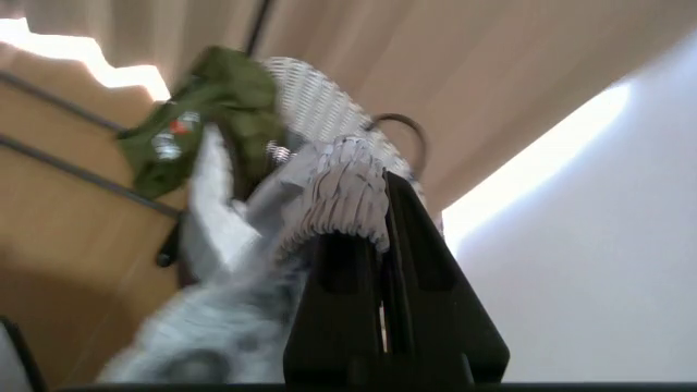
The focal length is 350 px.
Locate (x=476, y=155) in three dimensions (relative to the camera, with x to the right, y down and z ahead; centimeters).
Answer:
(37.1, -12.5, 101.8)

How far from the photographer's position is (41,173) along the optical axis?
29.16 inches

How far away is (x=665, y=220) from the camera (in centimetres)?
63.1

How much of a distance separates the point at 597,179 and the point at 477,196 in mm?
346

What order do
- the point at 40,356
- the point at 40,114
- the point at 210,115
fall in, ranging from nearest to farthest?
the point at 210,115
the point at 40,356
the point at 40,114

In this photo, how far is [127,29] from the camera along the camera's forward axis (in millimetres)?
870

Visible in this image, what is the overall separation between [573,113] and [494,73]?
216mm

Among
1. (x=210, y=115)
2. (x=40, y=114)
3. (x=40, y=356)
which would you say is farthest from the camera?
(x=40, y=114)

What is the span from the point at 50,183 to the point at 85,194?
6.6 centimetres

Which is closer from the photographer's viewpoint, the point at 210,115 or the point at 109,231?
the point at 210,115

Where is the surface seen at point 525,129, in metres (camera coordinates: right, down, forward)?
(0.463, -0.181, 0.916)

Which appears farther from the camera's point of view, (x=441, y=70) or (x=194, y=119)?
(x=441, y=70)

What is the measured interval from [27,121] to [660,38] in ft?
4.456

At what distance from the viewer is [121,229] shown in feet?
2.522

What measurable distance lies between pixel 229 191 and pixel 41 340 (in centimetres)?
48.4

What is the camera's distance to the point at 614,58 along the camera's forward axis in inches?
29.84

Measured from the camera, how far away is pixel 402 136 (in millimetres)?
1045

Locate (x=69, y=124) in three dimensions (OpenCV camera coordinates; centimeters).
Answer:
(-65.2, -17.4, 81.6)

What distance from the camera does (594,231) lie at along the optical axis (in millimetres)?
735

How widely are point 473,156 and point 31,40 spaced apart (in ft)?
3.913

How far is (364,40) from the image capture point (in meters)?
0.887

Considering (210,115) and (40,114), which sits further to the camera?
(40,114)

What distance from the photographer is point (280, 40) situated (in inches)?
34.99
